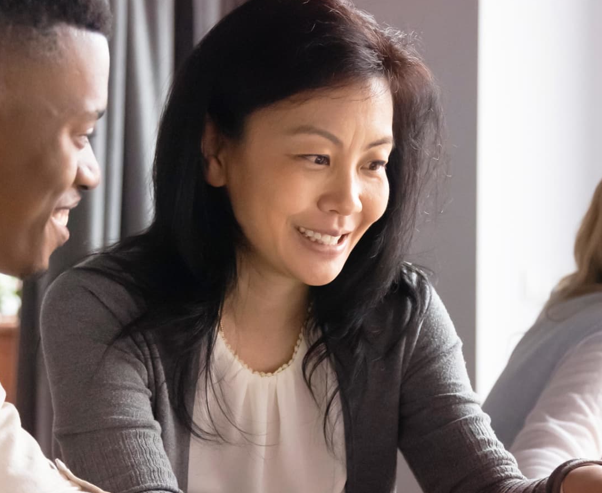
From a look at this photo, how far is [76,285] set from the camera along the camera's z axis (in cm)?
157

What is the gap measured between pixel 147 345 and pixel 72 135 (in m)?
0.64

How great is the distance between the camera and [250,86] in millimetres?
1571

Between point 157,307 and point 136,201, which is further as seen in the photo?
point 136,201

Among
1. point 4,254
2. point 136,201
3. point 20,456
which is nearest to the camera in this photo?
point 4,254

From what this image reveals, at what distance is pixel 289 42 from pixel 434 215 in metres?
1.53

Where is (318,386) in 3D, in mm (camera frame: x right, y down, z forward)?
(25, 194, 1686)

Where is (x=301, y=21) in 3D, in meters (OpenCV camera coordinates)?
(0.00, -0.28, 1.55)

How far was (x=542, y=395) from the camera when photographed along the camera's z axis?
205 cm

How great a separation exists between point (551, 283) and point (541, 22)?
0.71m

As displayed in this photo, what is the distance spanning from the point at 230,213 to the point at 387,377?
31 centimetres

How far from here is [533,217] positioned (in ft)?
10.8

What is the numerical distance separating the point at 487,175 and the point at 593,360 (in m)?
1.07

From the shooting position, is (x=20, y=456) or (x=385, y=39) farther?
(x=385, y=39)

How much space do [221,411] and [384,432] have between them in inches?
9.0

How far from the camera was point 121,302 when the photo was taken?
157cm

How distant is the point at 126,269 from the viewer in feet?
5.34

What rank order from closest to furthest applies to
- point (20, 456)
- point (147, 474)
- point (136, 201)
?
1. point (20, 456)
2. point (147, 474)
3. point (136, 201)

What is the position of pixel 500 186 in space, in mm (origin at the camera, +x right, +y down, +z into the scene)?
(503, -150, 3113)

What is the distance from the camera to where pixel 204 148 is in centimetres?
163

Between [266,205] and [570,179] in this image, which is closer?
[266,205]

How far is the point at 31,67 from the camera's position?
93cm

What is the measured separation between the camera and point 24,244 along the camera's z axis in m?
0.94
